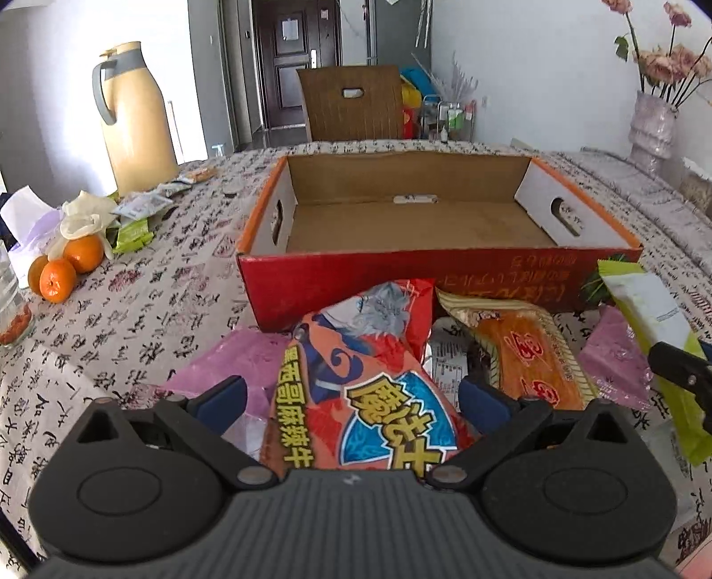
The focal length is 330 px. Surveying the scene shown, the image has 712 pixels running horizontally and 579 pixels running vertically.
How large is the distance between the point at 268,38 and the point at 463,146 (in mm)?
4421

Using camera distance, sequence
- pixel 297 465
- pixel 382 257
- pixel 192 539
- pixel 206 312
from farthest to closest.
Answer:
pixel 206 312 → pixel 382 257 → pixel 297 465 → pixel 192 539

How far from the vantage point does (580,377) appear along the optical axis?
6.48 inches

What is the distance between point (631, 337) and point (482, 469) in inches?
8.51

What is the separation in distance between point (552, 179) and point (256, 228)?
33.9 cm

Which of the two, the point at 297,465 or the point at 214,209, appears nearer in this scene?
the point at 297,465

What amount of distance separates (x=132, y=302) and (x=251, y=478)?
300mm

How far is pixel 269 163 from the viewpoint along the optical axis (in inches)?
22.61

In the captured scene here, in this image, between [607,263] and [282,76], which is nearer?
[607,263]

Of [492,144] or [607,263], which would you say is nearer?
[607,263]

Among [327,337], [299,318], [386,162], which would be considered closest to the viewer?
[327,337]

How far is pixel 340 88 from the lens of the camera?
103.5cm

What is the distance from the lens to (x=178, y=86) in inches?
78.14

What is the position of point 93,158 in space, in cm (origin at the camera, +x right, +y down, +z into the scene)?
(-242.5, -129.3, 219.6)

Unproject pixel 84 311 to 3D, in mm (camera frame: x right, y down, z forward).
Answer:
(-288, 15, 271)

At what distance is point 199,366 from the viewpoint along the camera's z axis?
0.584 ft

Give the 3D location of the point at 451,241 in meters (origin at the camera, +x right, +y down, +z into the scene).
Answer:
(0.103, -0.058, 0.338)

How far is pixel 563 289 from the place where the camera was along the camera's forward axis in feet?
0.743

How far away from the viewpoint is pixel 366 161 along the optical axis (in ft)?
1.239

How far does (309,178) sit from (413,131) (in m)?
1.703

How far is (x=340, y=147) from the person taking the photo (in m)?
0.637

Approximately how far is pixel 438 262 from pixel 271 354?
119mm

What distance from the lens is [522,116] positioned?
1.295 meters
